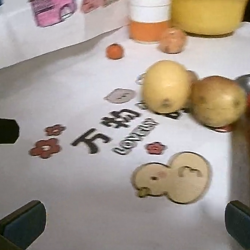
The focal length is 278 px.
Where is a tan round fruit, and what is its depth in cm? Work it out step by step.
Pixel: (173, 40)
Edge pixels: (160, 37), (186, 44)
Apparent size = sqrt((186 - 160)**2 + (44 - 37)**2) = 27 px
Real size ~ 4.5 cm
Distance from the camera = focal length * real size / apparent size = 278 * 4.5 / 27 = 46.3 cm
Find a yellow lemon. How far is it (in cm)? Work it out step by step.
Pixel: (165, 87)
Edge pixels: (162, 114), (170, 60)
Apparent size = sqrt((170 - 162)**2 + (114 - 60)**2) = 55 px
Real size ~ 5.9 cm
Distance from the camera = focal length * real size / apparent size = 278 * 5.9 / 55 = 29.8 cm
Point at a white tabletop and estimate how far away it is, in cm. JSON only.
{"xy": [95, 215], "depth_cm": 19.6}
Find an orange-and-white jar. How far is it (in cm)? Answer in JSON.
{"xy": [150, 14], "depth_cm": 47.0}
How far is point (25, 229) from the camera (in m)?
0.103
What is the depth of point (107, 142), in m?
0.266
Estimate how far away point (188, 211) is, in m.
0.196
